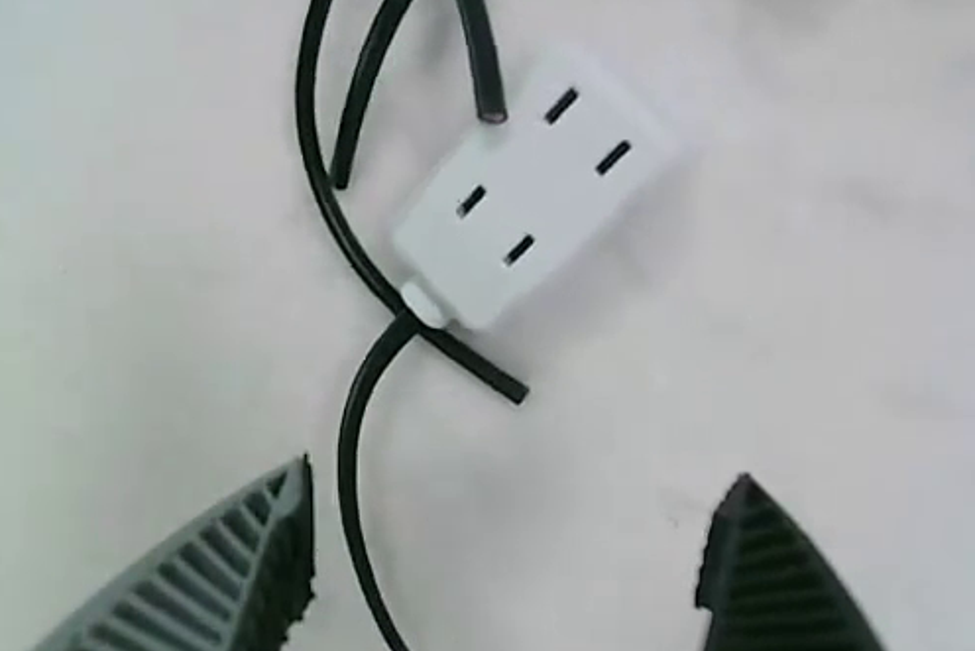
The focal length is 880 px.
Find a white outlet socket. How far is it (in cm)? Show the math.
Position in the image: (533, 187)
Opposite edges: (424, 291), (629, 92)
Apparent size = √((629 − 424)² + (291 − 92)²) = 286 px
Actual size ≈ 5.2 cm
Depth = focal length × actual size ÷ apparent size = 880 × 5.2 ÷ 286 = 16.0 cm
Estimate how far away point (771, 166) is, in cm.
15.4
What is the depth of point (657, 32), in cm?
15.6
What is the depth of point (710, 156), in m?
0.157
